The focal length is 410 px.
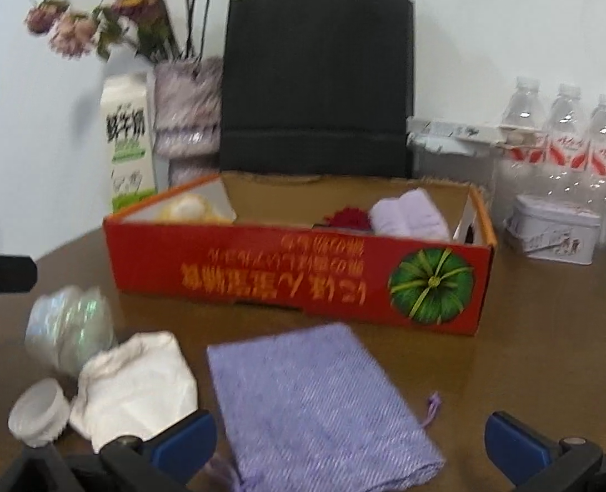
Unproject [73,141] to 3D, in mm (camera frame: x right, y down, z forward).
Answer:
(-515, -251, 803)

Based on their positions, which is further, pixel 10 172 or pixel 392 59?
pixel 10 172

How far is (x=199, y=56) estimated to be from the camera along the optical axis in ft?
1.747

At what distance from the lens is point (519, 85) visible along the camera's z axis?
0.483 m

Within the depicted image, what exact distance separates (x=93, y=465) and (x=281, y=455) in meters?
0.117

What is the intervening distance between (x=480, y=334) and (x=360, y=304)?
0.305 ft

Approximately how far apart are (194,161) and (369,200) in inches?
10.48

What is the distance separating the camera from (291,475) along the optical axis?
0.528 feet

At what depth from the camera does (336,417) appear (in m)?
0.194

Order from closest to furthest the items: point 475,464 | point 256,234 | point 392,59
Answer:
1. point 475,464
2. point 256,234
3. point 392,59

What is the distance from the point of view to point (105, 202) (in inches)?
32.24

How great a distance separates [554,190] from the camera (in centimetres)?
48.4

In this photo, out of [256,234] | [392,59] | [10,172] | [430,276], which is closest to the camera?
[430,276]

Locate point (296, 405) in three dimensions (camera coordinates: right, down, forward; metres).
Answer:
(-0.005, 0.083, 0.206)

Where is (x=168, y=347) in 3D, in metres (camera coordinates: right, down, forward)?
(-0.092, 0.065, 0.262)

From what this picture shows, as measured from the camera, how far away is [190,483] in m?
0.163

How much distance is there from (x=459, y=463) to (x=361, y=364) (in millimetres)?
87

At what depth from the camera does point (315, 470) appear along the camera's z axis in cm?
16.2

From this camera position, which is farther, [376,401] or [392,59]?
[392,59]

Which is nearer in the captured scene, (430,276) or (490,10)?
(430,276)

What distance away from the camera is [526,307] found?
0.318 metres

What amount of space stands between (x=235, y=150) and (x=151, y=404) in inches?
16.33

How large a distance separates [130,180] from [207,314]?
357 mm
